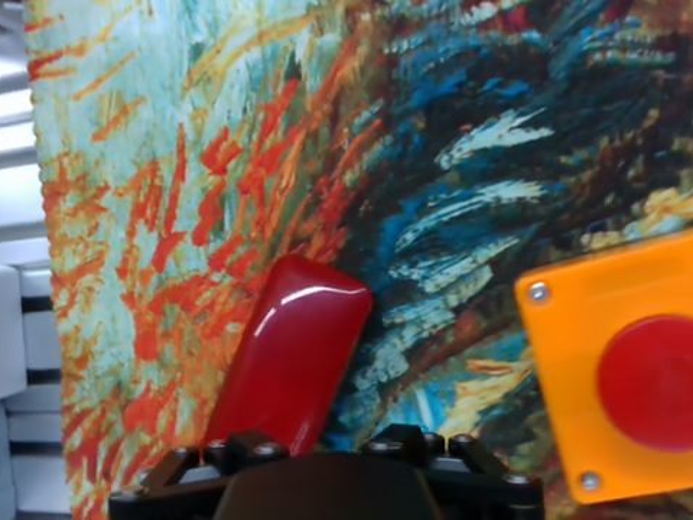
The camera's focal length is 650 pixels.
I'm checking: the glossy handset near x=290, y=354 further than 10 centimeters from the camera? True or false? True
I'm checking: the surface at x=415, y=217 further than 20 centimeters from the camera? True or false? True
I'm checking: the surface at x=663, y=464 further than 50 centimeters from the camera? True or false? False
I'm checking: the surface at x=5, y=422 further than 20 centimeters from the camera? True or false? True
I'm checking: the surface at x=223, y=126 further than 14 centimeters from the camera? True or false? True
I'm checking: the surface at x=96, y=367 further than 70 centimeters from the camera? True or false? False
